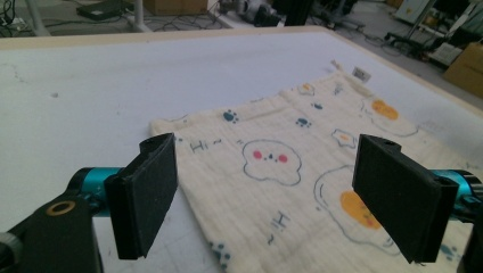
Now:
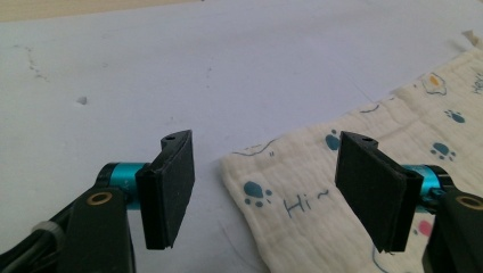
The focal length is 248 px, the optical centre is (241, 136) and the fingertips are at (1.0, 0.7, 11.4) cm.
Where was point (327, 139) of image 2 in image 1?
[224, 115]
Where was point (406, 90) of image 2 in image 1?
[285, 91]
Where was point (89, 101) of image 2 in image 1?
[59, 95]
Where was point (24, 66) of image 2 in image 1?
[10, 75]
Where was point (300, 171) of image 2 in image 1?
[203, 130]
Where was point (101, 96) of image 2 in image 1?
[69, 92]
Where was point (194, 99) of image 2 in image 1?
[136, 95]
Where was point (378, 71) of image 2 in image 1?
[268, 81]
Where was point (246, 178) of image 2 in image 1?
[166, 132]
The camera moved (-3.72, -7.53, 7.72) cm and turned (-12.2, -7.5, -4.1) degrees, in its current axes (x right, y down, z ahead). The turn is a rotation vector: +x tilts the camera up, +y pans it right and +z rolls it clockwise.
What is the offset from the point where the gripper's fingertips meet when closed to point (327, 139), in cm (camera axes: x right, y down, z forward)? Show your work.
Same point in image 1: (224, 115)
Lens distortion: small
Without the rotation = (224, 115) rotated by (12.2, 7.5, 4.1) degrees = (260, 60)
Disparity in y = 60 - 139 = -79 px
Pixels from centre = 60 - 136 = -76 px
Depth = (focal length * move down - pixels from centre * move ahead) / disparity = (248 * (-7.53) - (-76) * 7.72) / (-79) = (-1867.44 - (-586.72)) / (-79) = -1280.72 / (-79) = 16.2 cm
Right of the camera = (x - centre x) * depth / focal length = (327 - 241) * 16.2 / 248 = 5.6 cm
Down from the camera = (y - centre y) * depth / focal length = (139 - 136) * 16.2 / 248 = 0.2 cm
Offset = (right, down, depth) - fingertips = (5.6, 0.2, 16.2) - (1.0, 0.7, 11.4) = (4.6, -0.5, 4.8) cm
If I closed now, would that point be between the fingertips? no
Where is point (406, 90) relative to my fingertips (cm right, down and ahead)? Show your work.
Same point in image 1: (285, 91)
Lens distortion: small
Without the rotation = (285, 91) rotated by (12.2, 7.5, 4.1) degrees = (329, 36)
Disparity in x = 329 - 406 = -77 px
Pixels from centre = 329 - 241 = 88 px
Depth = (focal length * move right - pixels from centre * move ahead) / disparity = (248 * (-3.72) - 88 * 7.72) / (-77) = (-922.56 - 679.36) / (-77) = -1601.92 / (-77) = 20.8 cm
Right of the camera = (x - centre x) * depth / focal length = (406 - 241) * 20.8 / 248 = 13.8 cm
Down from the camera = (y - centre y) * depth / focal length = (90 - 136) * 20.8 / 248 = -3.9 cm
Offset = (right, down, depth) - fingertips = (13.8, -3.9, 20.8) - (1.0, 0.7, 11.4) = (12.8, -4.6, 9.4) cm
If I closed now, would that point be between the fingertips? no
